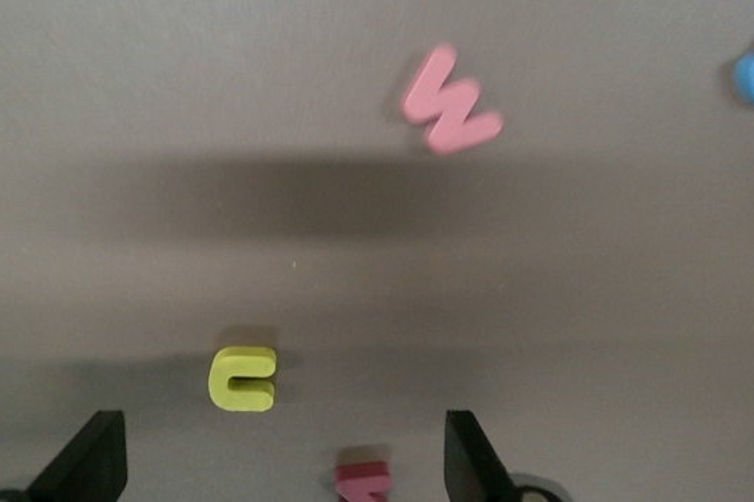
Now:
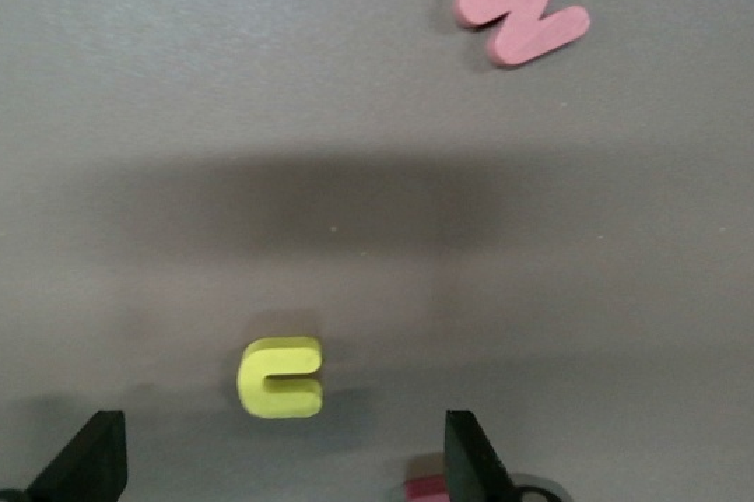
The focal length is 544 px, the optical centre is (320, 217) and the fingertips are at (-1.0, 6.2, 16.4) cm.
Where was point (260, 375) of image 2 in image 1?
[227, 376]
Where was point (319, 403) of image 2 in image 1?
[272, 401]
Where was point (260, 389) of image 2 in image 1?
[226, 387]
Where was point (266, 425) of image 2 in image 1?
[228, 415]
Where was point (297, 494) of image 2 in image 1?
[247, 473]
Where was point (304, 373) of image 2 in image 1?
[262, 376]
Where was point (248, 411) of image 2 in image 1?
[214, 403]
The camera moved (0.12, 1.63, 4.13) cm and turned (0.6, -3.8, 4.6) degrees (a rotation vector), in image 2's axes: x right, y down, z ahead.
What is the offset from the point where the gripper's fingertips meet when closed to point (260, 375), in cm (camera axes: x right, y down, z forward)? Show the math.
Same point in image 1: (227, 376)
Lens distortion: small, but the point shifts too little to triangulate reliably
Depth ≈ 15.9 cm
Right of the camera = (x - centre x) · depth / focal length = (260 - 320) · 15.9 / 544 = -1.8 cm
Down from the camera = (y - centre y) · depth / focal length = (375 - 217) · 15.9 / 544 = 4.6 cm
Offset = (right, down, depth) - fingertips = (-1.8, 4.6, 15.9) - (-1.0, 6.2, 16.4) = (-0.8, -1.6, -0.5) cm
If I closed now, would that point be between the fingertips? maybe
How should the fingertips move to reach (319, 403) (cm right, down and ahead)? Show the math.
Same point in image 1: (272, 401)
Lens distortion: small
With the camera's turn undone = (272, 401) rotated by (-0.6, 3.8, -4.6) degrees = (323, 409)
Shift in y = 409 - 403 = 6 px, too small to triangulate
Depth ≈ 16.1 cm
Right of the camera = (x - centre x) · depth / focal length = (319 - 320) · 16.1 / 544 = 0.0 cm
Down from the camera = (y - centre y) · depth / focal length = (403 - 217) · 16.1 / 544 = 5.5 cm
Offset = (right, down, depth) - fingertips = (0.0, 5.5, 16.1) - (-1.0, 6.2, 16.4) = (1.0, -0.7, -0.3) cm
If I closed now, would that point be between the fingertips? yes
